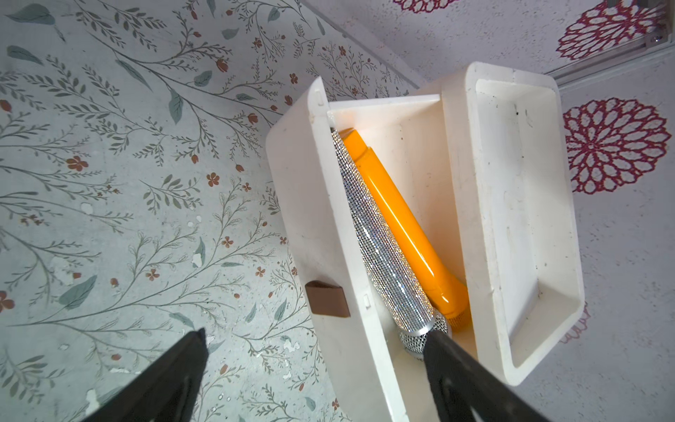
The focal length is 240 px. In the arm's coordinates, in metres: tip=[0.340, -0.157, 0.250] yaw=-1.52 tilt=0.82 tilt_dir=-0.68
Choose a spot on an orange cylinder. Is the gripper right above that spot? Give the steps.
Orange cylinder: pixel (446, 292)
Where the gripper would land: (205, 271)
Offset right in the image ~ 0.188 m
Offset up in the image ~ -0.013 m
Image right, in the arm's axes = (cos(yaw), sin(yaw)) = (cos(-1.52), sin(-1.52)) = (0.051, -0.999)
Image up, in the arm's axes = (-sin(yaw), cos(yaw)) = (0.999, 0.051)
Move = offset right * image right + offset up * image up = 0.188 * (0.051, -0.999) + (-0.013) * (0.999, 0.051) = (-0.003, -0.188) m
Goal = tip + move = (0.340, -0.157) + (-0.003, -0.188) = (0.337, -0.345) m
Distance to move = sqrt((-0.003)**2 + (-0.188)**2) = 0.188 m
Lined up (within 0.02 m)? 0.188 >= 0.02, so no
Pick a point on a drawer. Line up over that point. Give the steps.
Drawer: pixel (467, 142)
Where the gripper would land: (205, 271)
Offset right in the image ~ 0.151 m
Offset up in the image ~ 0.112 m
Image right, in the arm's axes = (cos(yaw), sin(yaw)) = (cos(-1.52), sin(-1.52)) = (0.051, -0.999)
Image up, in the arm's axes = (-sin(yaw), cos(yaw)) = (0.999, 0.051)
Move = offset right * image right + offset up * image up = 0.151 * (0.051, -0.999) + 0.112 * (0.999, 0.051) = (0.120, -0.145) m
Goal = tip + move = (0.340, -0.157) + (0.120, -0.145) = (0.460, -0.302) m
Distance to move = sqrt(0.120**2 + (-0.145)**2) = 0.188 m
Already lined up (within 0.02 m)? 0.188 >= 0.02, so no
